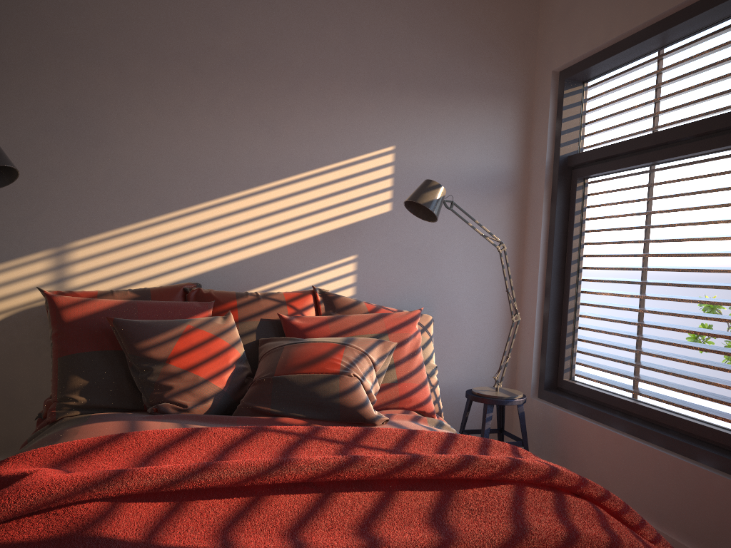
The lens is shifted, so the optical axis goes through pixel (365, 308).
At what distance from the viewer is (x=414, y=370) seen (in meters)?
3.01

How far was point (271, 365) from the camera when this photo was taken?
271cm

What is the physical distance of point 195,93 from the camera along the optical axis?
3370 mm

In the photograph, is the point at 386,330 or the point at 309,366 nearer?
the point at 309,366

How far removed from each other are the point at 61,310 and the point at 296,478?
5.50ft

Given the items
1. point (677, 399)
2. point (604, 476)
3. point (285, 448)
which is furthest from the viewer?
point (604, 476)

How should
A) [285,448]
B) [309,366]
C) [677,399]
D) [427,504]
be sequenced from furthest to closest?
[677,399], [309,366], [285,448], [427,504]

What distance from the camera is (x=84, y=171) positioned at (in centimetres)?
325

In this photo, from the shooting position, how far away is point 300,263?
3585mm

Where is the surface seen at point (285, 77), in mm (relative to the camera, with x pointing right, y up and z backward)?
(-443, 1276, -3485)

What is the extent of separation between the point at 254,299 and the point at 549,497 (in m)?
1.91

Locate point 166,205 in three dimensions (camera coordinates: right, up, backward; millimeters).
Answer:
(-1061, 553, -3372)

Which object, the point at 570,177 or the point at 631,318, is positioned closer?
the point at 631,318

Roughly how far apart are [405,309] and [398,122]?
1.09 m

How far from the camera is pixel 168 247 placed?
3392mm

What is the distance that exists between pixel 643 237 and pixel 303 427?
6.88 ft

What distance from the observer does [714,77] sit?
276 centimetres

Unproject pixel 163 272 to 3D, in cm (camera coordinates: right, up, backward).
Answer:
(-109, 19, -339)

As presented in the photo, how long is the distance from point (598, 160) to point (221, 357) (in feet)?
7.49

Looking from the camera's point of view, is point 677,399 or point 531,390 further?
point 531,390

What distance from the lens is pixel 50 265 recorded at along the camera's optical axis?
3.25 m

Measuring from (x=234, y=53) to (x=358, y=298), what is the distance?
1504 millimetres

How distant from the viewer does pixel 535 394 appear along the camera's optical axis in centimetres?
383
